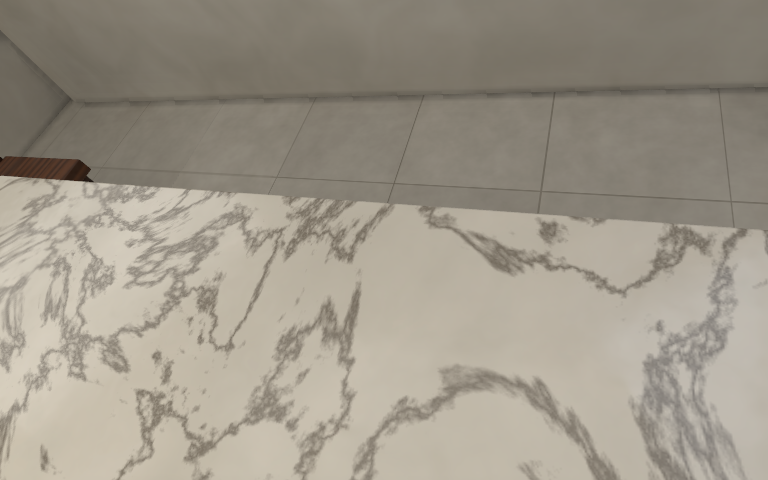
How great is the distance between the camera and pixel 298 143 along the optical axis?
7.381 ft

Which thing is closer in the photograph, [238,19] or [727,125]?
[727,125]

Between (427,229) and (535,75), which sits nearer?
(427,229)

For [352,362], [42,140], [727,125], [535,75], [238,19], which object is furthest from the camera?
[42,140]

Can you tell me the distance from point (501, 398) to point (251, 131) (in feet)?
7.321

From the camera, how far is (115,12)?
2.292 m

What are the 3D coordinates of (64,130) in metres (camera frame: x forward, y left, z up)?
(2.944, 2.083, 0.714)

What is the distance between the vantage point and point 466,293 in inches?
21.50

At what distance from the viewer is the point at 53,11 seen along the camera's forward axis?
7.904 ft

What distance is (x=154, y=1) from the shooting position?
216.2 centimetres

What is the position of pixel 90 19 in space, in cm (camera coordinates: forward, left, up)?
(238.4, 155.0, 116.4)

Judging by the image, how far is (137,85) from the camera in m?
2.753

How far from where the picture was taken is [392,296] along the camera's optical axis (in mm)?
571

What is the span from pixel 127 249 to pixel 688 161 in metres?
1.779

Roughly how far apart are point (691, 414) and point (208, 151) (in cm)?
242.1

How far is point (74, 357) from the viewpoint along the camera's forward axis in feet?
2.147

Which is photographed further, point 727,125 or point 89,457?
point 727,125

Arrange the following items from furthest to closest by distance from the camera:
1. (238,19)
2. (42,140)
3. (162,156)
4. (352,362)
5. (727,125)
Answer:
1. (42,140)
2. (162,156)
3. (238,19)
4. (727,125)
5. (352,362)

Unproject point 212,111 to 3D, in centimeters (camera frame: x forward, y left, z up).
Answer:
(260.7, 99.0, 74.2)

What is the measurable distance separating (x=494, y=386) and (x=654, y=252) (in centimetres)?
23.9

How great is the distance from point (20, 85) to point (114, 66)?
74.5 centimetres

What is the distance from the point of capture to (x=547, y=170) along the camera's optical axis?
1.764 m

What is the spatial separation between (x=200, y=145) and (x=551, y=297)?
2.351 metres
